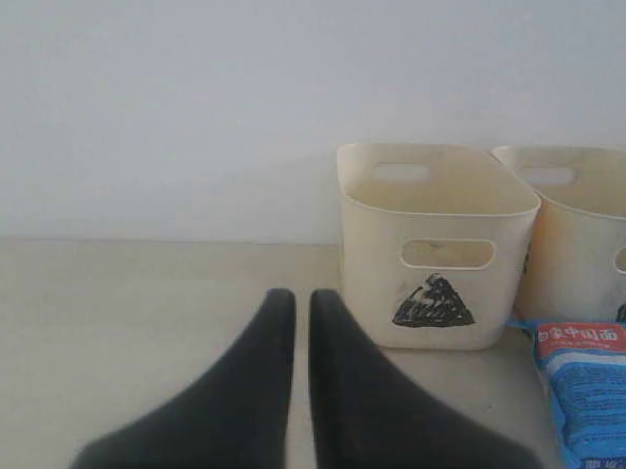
Camera distance of the point at 404,204? Roughly is fine.
=> 62 centimetres
Point to any triangle bin, then give the depth in cm.
=> 433,245, 44 centimetres
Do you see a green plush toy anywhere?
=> no
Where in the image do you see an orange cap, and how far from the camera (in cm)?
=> No orange cap in view, so I can't say.
